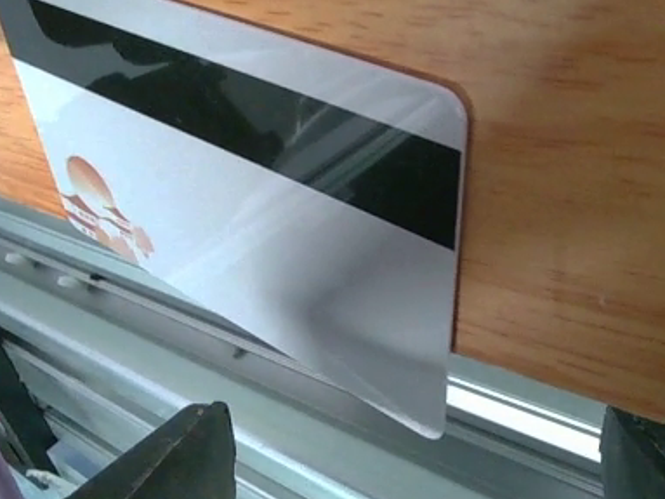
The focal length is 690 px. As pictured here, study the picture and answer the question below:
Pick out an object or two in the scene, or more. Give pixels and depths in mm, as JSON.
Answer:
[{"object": "aluminium rail", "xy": [384, 484], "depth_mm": 121}]

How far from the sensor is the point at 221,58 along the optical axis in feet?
0.28

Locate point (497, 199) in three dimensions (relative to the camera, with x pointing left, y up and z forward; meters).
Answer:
(-0.017, 0.005, 0.067)

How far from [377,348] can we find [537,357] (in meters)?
0.03

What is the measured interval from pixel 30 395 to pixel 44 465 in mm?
27

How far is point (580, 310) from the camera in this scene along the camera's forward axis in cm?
6.8

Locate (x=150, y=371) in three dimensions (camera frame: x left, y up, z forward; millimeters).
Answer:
(41, -28, 164)

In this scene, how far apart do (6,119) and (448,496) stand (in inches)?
4.19

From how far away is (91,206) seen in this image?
13.1 centimetres

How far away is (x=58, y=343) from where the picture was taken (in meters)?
0.19

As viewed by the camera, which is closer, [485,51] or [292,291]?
[485,51]

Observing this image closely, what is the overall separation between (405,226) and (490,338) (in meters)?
0.02

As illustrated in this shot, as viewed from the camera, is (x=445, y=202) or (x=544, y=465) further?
(x=544, y=465)

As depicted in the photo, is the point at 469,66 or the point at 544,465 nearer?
the point at 469,66

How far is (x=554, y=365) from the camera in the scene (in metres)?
0.07

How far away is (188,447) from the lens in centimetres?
8.8

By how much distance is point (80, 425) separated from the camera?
0.22 m

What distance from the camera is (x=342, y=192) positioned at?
0.269ft
